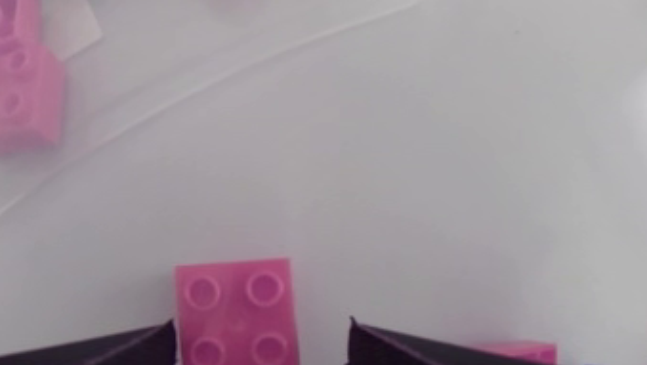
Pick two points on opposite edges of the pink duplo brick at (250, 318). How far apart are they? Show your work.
Actual size ≈ 3.0 cm
Opposite edges: (180, 324), (294, 315)
Size in pixels = √((294 − 180)² + (324 − 315)²) = 114 px
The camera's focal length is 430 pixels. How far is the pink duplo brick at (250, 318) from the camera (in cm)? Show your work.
Depth = focal length × actual size / size in pixels = 430 × 3.0 / 114 = 11.3 cm
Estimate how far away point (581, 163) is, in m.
0.13
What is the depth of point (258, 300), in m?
0.11
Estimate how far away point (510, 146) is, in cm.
13.5
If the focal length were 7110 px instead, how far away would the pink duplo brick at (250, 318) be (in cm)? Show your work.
Depth = focal length × actual size / size in pixels = 7110 × 3.0 / 114 = 187.1 cm
